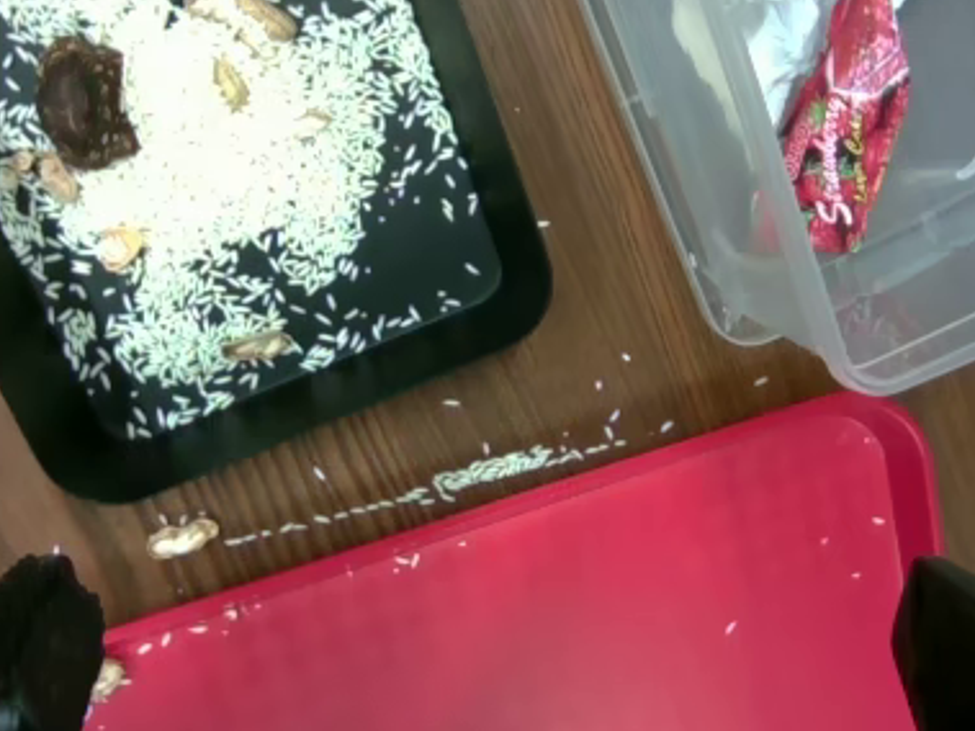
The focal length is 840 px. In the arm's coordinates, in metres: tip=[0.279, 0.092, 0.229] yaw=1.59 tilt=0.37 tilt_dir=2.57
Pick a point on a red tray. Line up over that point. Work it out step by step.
Red tray: at (636, 616)
Going straight down, the gripper lands at: (362, 301)
Gap right in the picture ≈ 0.120 m
Gap up in the picture ≈ -0.147 m
Picture right, in the arm's axes = (cos(yaw), sin(yaw)) = (cos(1.59), sin(1.59)) = (-0.019, 1.000)
Picture up, in the arm's axes = (-sin(yaw), cos(yaw)) = (-1.000, -0.019)
Move = gap right × picture right + gap up × picture up = 0.120 × (-0.019, 1.000) + (-0.147) × (-1.000, -0.019) = (0.145, 0.123) m
Goal = tip + move = (0.279, 0.092) + (0.145, 0.123) = (0.424, 0.215) m
Length of the move = √(0.145² + 0.123²) = 0.190 m
Lined up before moving (within 0.02 m)? 0.190 ≥ 0.02, so no
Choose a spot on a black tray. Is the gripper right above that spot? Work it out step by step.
Black tray: at (111, 469)
Going straight down, the gripper lands at: (362, 301)
Gap right in the picture ≈ -0.094 m
Gap up in the picture ≈ -0.059 m
Picture right, in the arm's axes = (cos(yaw), sin(yaw)) = (cos(1.59), sin(1.59)) = (-0.019, 1.000)
Picture up, in the arm's axes = (-sin(yaw), cos(yaw)) = (-1.000, -0.019)
Move = gap right × picture right + gap up × picture up = -0.094 × (-0.019, 1.000) + (-0.059) × (-1.000, -0.019) = (0.061, -0.093) m
Goal = tip + move = (0.279, 0.092) + (0.061, -0.093) = (0.340, -0.001) m
Length of the move = √(0.061² + (-0.093)²) = 0.111 m
Lined up (within 0.02 m)? 0.111 ≥ 0.02, so no
